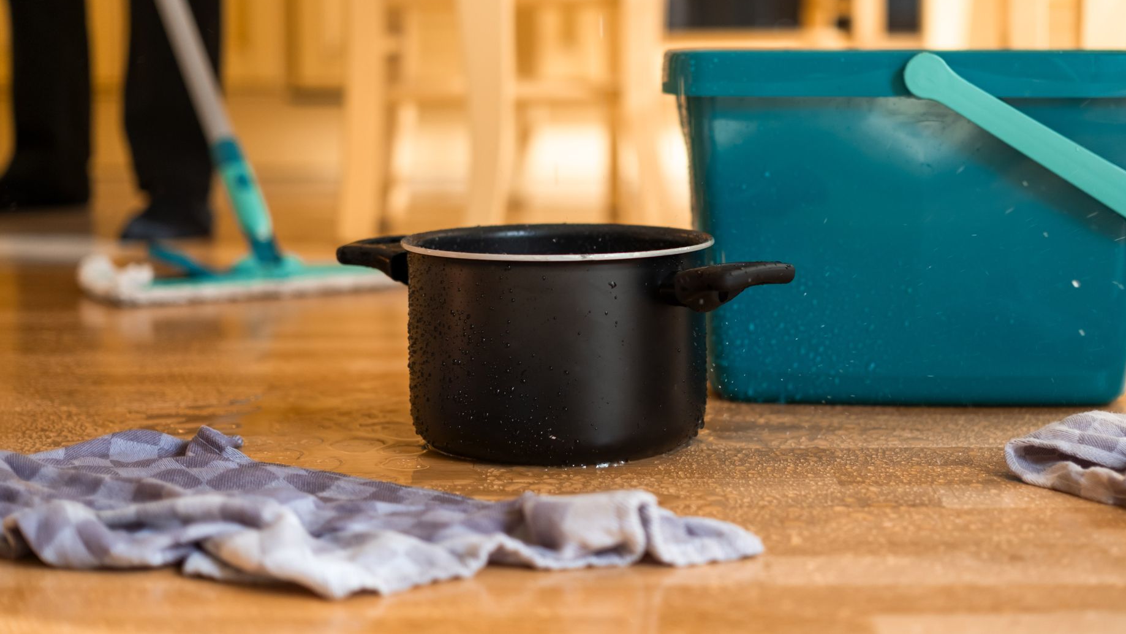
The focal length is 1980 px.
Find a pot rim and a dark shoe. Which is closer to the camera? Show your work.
Pot rim: pixel (609, 257), depth ≈ 125.7 cm
Dark shoe: pixel (170, 221), depth ≈ 262.3 cm
Compare the depths: 125.7 < 262.3
Closer: pot rim
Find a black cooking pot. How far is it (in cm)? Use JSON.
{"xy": [559, 337], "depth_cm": 125.9}
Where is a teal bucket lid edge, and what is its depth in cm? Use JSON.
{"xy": [892, 72], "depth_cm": 143.2}
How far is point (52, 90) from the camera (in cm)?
305.7
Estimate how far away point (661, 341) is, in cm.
128.5
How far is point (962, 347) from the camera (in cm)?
145.3
